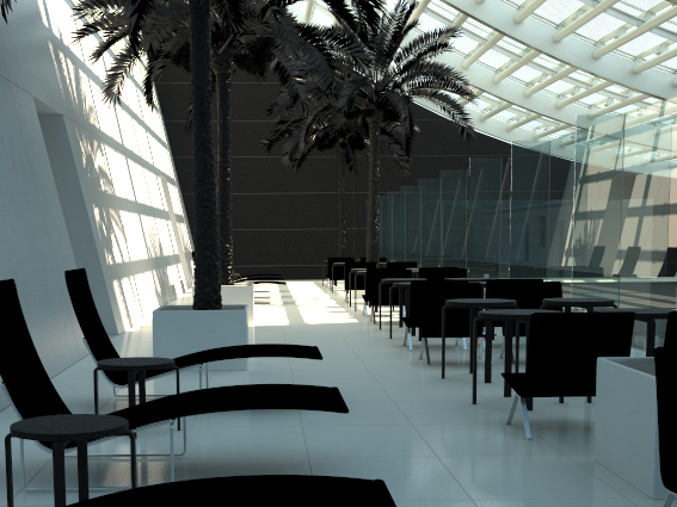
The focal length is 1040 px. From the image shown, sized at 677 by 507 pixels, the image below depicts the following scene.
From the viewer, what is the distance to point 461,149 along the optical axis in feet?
120

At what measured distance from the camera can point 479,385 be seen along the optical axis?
979 cm

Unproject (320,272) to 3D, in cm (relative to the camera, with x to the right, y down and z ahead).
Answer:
(-63, 70, 3630)

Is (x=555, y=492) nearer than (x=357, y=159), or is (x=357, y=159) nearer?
(x=555, y=492)

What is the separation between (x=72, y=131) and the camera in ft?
51.3

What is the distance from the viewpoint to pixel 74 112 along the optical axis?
1634 centimetres

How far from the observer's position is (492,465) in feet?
20.6

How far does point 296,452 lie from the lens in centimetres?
668

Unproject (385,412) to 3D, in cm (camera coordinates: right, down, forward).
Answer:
(37, 128, 829)

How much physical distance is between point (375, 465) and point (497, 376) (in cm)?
441

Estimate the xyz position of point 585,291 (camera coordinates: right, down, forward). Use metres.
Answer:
(2.62, 0.42, 11.21)

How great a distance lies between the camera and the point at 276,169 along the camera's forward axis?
36140mm

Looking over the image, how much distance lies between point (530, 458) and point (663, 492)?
1156 mm

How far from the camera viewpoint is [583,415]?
8.12 m

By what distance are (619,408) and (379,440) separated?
5.75ft

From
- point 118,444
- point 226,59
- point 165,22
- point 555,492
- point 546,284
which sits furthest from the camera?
point 226,59

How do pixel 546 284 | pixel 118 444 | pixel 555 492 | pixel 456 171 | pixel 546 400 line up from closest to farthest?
pixel 555 492 → pixel 118 444 → pixel 546 400 → pixel 546 284 → pixel 456 171

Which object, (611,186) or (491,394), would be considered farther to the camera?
(611,186)

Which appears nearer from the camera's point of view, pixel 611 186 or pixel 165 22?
pixel 611 186

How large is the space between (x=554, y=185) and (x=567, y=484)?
842 centimetres

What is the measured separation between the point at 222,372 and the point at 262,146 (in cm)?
2349

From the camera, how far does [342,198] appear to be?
1305 inches

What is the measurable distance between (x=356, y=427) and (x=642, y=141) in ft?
15.8
